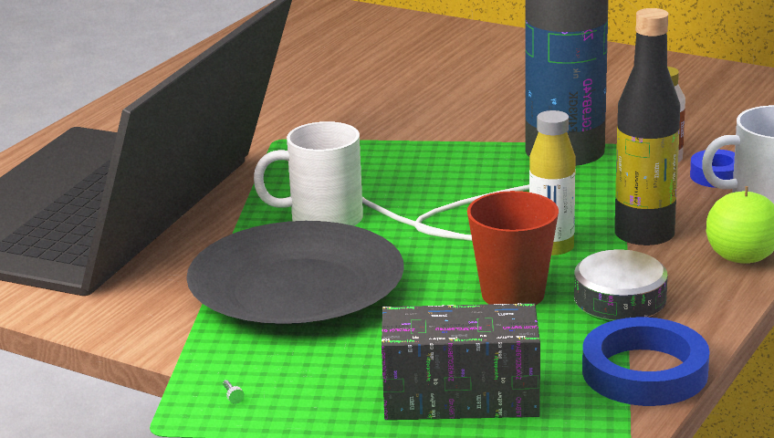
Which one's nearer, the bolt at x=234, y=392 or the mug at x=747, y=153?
The bolt

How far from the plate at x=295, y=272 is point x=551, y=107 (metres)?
Around 0.36 meters

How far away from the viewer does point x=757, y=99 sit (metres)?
Around 2.03 meters

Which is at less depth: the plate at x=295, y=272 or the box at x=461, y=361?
The box

